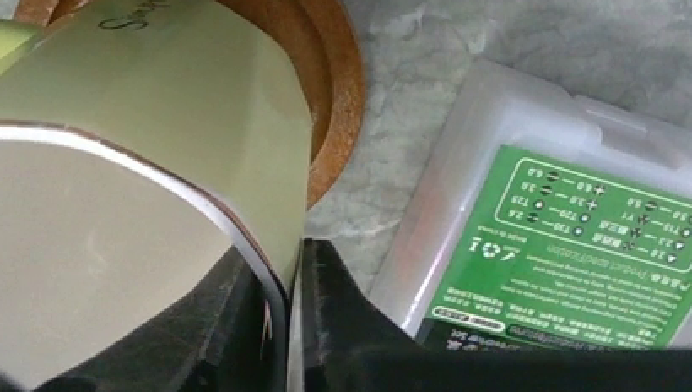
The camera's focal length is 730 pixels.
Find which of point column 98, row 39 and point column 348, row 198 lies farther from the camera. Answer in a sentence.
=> I think point column 348, row 198.
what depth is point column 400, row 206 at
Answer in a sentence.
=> Point column 400, row 206 sits about 0.255 m away.
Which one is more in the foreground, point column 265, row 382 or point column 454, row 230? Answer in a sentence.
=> The nearer one is point column 265, row 382.
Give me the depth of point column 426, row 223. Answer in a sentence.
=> The depth is 0.225 m.
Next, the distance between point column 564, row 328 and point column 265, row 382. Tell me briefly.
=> About 0.128 m, straight-line.
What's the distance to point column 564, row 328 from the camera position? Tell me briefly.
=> Estimated at 0.227 m.
